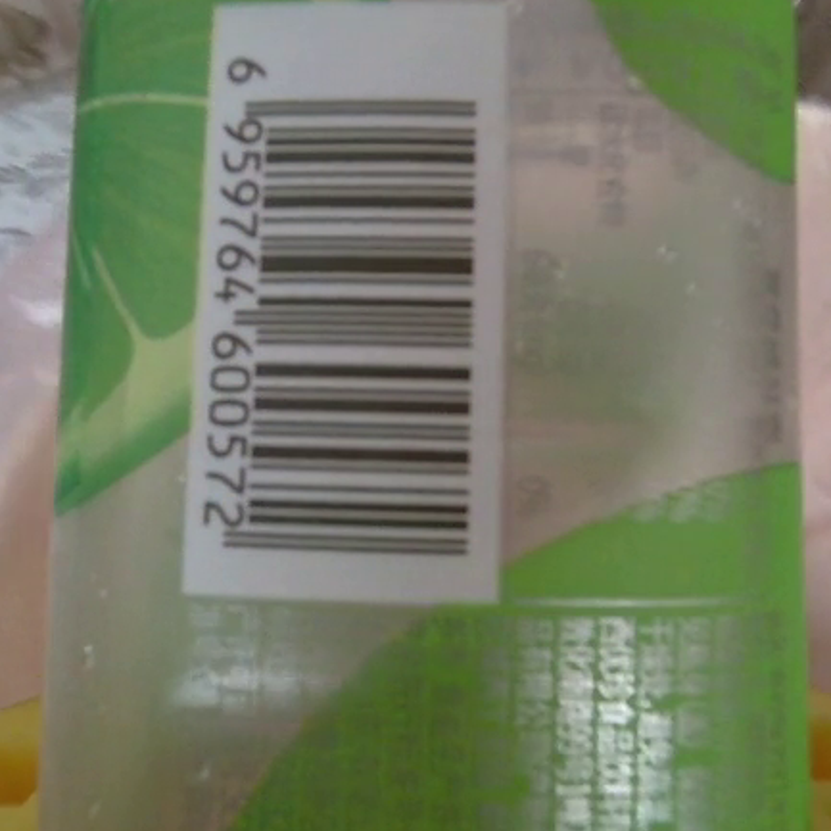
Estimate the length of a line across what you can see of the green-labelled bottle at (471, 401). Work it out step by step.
Actual size ≈ 5.3 cm
Opposite edges: (62, 401), (795, 401)
Size in pixels = 795 − 62 = 733 px
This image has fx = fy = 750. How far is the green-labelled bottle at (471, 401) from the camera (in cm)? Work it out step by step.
Depth = focal length × actual size / size in pixels = 750 × 5.3 / 733 = 5.4 cm
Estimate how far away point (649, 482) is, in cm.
4.9
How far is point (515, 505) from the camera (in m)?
0.05
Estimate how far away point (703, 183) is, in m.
0.05
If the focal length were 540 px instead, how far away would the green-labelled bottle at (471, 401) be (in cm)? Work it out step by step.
Depth = focal length × actual size / size in pixels = 540 × 5.3 / 733 = 3.9 cm
